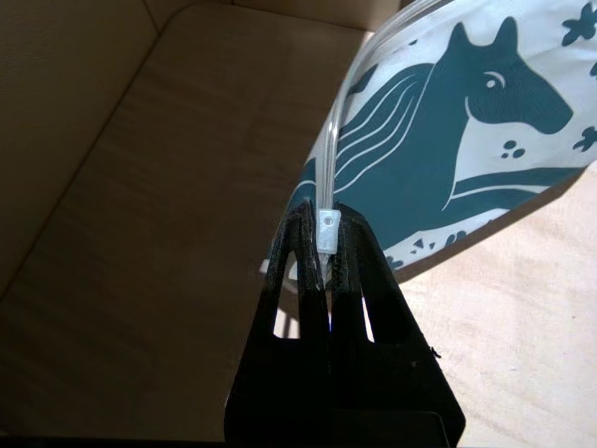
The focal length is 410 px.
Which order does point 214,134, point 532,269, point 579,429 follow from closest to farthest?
point 579,429 < point 532,269 < point 214,134

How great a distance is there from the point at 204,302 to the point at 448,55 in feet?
0.55

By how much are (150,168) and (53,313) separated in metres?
0.10

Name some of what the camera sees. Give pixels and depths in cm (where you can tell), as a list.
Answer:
- bag [449, 144]: 14.6 cm
- small clear zipper slider [328, 231]

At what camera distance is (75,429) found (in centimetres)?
20.2

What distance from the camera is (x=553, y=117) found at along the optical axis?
14.7 cm

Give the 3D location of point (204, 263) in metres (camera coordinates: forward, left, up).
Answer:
(0.232, 0.054, -0.022)

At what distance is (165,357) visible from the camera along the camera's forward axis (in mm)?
212

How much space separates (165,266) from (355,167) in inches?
5.51

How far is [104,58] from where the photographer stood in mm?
258

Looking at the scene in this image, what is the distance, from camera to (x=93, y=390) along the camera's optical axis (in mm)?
208

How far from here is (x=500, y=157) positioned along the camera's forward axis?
15.3 centimetres

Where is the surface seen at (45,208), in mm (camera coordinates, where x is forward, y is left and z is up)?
(243, 154, 9)

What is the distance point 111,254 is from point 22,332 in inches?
2.48

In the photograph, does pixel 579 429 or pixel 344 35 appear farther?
pixel 344 35

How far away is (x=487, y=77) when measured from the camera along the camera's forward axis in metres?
0.14

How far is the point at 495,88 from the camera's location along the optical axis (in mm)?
138

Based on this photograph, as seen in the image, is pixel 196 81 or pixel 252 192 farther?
pixel 196 81
